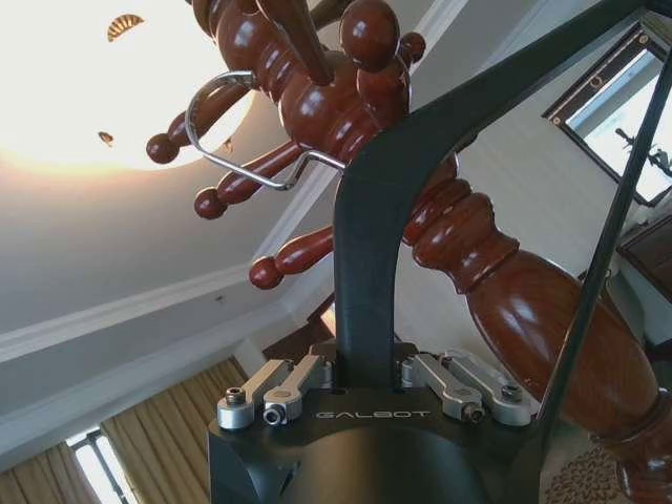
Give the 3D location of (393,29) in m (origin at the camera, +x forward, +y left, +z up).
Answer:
(0.194, -0.026, 0.108)

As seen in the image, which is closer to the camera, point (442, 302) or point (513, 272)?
point (513, 272)

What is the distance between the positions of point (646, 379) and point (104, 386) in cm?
352.2

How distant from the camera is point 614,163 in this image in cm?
277.1

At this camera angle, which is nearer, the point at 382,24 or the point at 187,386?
the point at 382,24

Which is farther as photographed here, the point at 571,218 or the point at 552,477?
the point at 571,218

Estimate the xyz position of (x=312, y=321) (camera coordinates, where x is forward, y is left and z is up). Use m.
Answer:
(4.640, 0.290, -0.710)

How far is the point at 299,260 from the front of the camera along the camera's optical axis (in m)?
0.343

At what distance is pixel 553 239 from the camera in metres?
3.079

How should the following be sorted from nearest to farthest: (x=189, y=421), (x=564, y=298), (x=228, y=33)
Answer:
(x=564, y=298)
(x=228, y=33)
(x=189, y=421)

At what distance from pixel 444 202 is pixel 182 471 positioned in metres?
3.773

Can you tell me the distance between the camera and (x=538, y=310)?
0.265 meters

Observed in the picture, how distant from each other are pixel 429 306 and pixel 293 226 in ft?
4.847

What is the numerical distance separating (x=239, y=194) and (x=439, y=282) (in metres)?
3.483

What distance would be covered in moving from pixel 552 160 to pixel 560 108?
0.352 metres

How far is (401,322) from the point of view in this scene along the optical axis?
3985 mm

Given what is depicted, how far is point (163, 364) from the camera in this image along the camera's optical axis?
3.445 meters

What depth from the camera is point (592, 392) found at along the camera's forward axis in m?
0.256

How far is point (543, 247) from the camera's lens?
3.127m

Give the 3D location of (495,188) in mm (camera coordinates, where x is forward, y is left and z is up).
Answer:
(3255, -1236, 552)

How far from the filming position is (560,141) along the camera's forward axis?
2929 mm

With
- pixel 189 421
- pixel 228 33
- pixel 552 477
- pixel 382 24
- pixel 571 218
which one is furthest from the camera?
pixel 189 421

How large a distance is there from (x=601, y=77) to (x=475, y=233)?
10.350 feet
